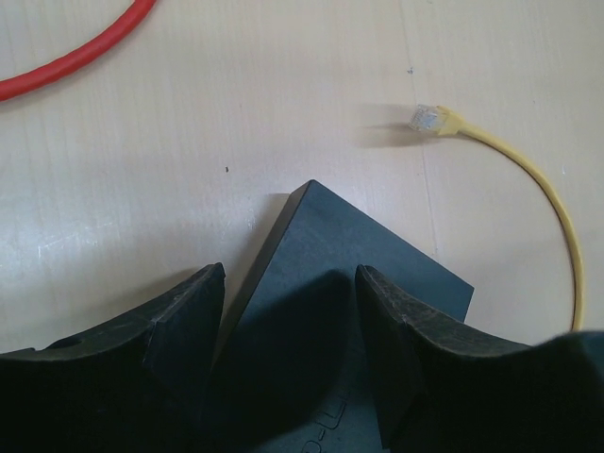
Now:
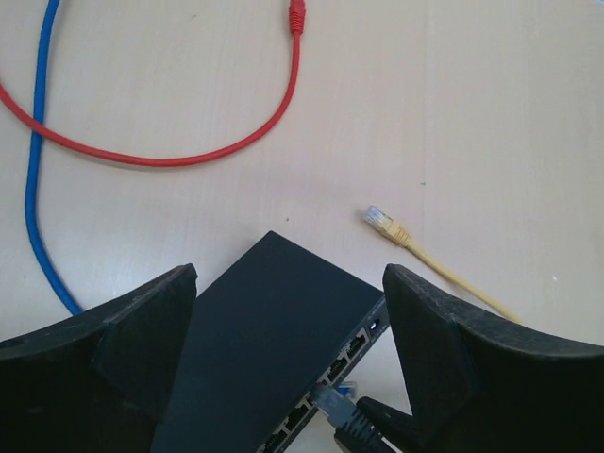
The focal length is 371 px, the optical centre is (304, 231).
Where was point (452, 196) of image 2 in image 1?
[450, 82]
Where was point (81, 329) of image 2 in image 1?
on the gripper
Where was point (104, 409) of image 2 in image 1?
on the gripper
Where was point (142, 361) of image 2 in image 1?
on the gripper
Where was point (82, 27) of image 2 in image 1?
out of view
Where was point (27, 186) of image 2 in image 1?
out of view
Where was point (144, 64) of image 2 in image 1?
out of view
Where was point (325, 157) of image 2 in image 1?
[265, 45]
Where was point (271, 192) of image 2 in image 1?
[190, 123]
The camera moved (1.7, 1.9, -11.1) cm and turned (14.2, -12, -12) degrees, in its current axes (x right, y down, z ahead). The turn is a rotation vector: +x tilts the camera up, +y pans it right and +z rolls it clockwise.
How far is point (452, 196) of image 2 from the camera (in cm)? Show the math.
In image 1: (450, 82)
Lens distortion: small
Corrected for the turn = (450, 82) rotated by (-14.2, 12, 12) degrees = (558, 213)
Parallax in x = 558 - 452 = 106 px
Pixels from centre = 558 - 304 = 254 px
Depth = (focal length * move right - pixels from centre * move ahead) / parallax = (371 * 1.7 - 254 * (-11.1)) / 106 = (630.7 - (-2819.4)) / 106 = 3450.1 / 106 = 32.5 cm
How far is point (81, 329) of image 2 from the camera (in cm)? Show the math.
In image 1: it moves with the camera, so can't triangulate
Depth ≈ 8.3 cm
